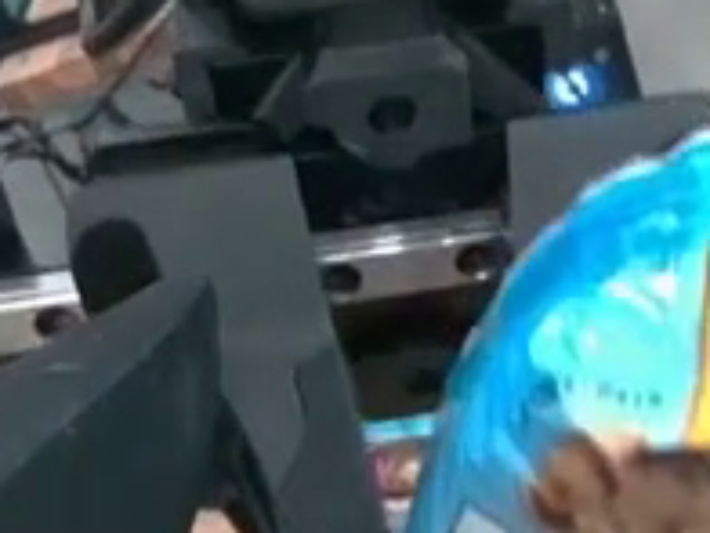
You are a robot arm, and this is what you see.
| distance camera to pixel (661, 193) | 0.072 metres |
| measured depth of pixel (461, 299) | 0.181 metres |
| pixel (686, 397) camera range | 0.065 metres |
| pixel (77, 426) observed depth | 0.080 metres |
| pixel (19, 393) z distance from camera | 0.083 metres |
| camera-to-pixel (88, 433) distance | 0.081 metres |
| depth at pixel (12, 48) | 1.785 metres |
